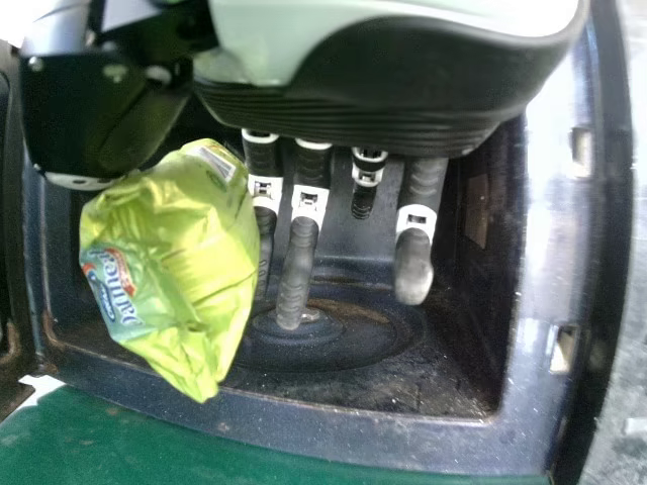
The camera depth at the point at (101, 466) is 162 millimeters.
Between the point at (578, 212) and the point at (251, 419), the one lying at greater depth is the point at (251, 419).
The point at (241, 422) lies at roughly 194 millimeters from the camera.
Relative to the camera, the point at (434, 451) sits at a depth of 168 millimeters.
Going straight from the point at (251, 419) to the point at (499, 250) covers 177 millimeters.
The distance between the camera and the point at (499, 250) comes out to 209 millimeters.
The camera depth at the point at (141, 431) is 202 millimeters.
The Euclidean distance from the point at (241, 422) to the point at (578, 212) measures 214 millimeters.
